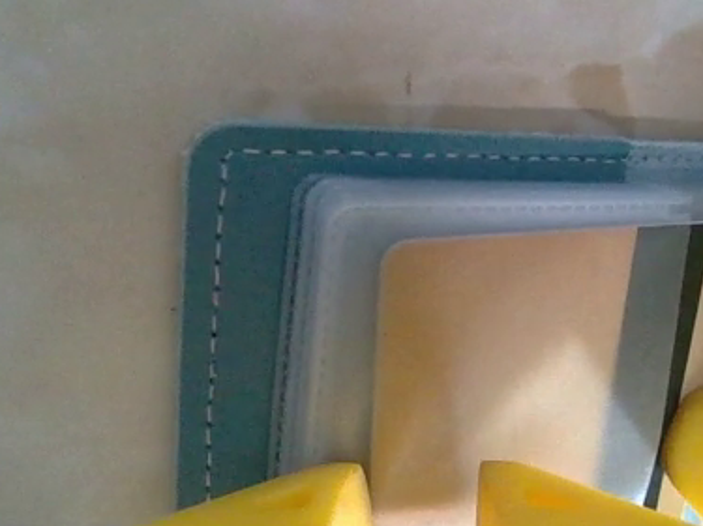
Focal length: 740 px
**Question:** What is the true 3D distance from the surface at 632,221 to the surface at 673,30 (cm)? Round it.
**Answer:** 3 cm.

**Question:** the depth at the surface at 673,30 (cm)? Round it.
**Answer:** 10 cm.

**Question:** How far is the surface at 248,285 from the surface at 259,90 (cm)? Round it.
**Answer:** 2 cm.

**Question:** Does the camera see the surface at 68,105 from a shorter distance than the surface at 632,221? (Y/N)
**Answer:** Y.

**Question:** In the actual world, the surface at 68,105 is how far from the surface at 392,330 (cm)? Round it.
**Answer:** 4 cm.

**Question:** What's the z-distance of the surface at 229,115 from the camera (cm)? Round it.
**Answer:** 8 cm.

